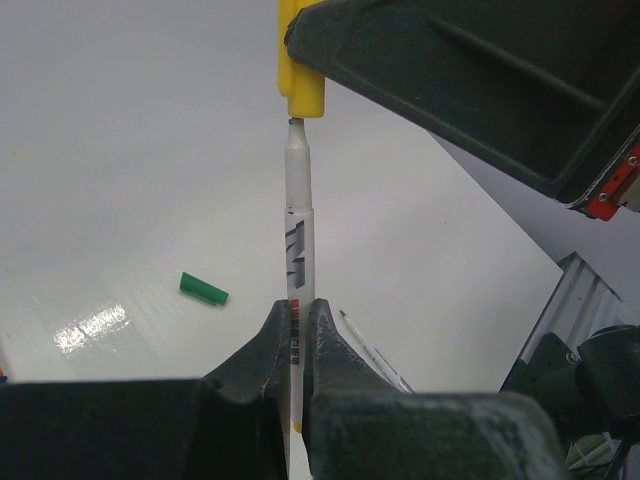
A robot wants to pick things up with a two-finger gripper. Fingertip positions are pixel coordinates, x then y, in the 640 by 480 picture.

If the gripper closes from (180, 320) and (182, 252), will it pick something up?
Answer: Yes

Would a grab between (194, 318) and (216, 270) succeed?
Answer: Yes

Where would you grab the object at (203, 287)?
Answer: [[193, 308], [210, 276]]

